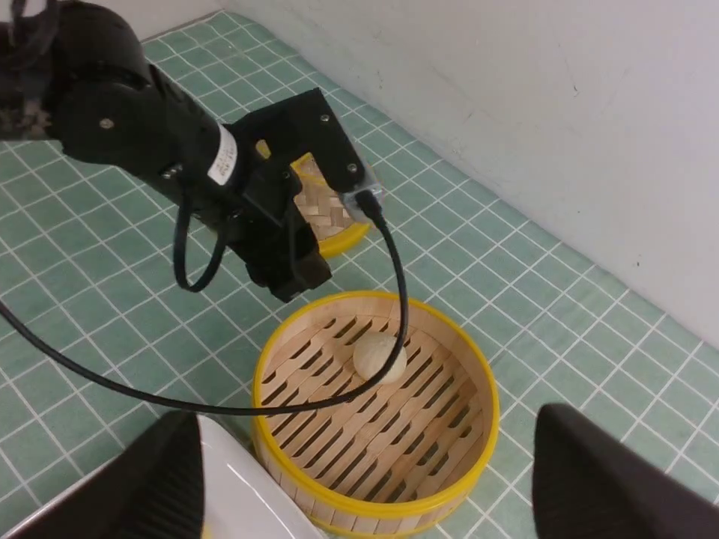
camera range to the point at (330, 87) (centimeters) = 99.9
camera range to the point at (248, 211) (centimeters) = 43.0
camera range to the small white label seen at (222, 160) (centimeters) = 39.3
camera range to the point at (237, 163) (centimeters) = 40.7
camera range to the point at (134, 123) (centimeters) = 33.3
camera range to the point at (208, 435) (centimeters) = 60.0
